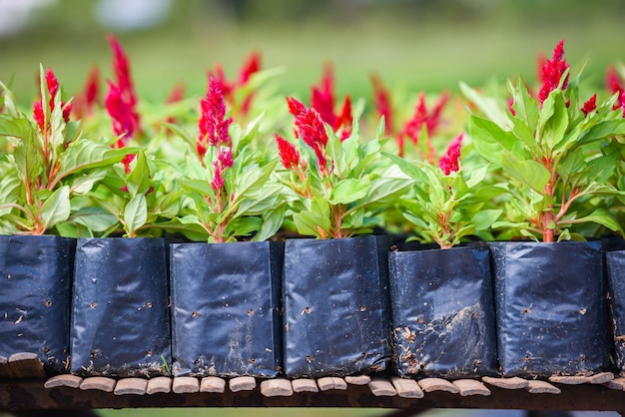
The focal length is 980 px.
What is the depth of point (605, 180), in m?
0.904
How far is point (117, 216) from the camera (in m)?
0.926
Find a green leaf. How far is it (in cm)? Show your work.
Pixel: (491, 139)
Opposite edges: (469, 122), (512, 152)
Span in the image = sqrt((512 - 469)^2 + (152 - 122)^2) = 52 px
Physical span ≈ 4.9 cm
Distance from the camera = focal length * physical span / span in the image = 980 * 4.9 / 52 = 92.3 cm
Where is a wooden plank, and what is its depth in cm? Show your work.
Pixel: (506, 382)
Opposite edges: (482, 380), (528, 384)
Span in the image = sqrt((528 - 482)^2 + (384 - 380)^2) = 46 px
Physical span ≈ 4.0 cm
Distance from the camera = focal length * physical span / span in the image = 980 * 4.0 / 46 = 85.2 cm
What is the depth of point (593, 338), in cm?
87.6
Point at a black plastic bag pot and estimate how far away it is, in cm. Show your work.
Pixel: (335, 306)
Opposite edges: (332, 375), (340, 239)
Span in the image = sqrt((340 - 332)^2 + (375 - 239)^2) = 136 px
Physical span ≈ 12.2 cm
Distance from the camera = focal length * physical span / span in the image = 980 * 12.2 / 136 = 87.9 cm
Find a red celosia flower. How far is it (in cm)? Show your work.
Pixel: (124, 80)
Opposite edges: (112, 35), (138, 131)
Span in the image = sqrt((138 - 112)^2 + (131 - 35)^2) = 99 px
Physical span ≈ 11.1 cm
Distance from the camera = focal length * physical span / span in the image = 980 * 11.1 / 99 = 109.9 cm
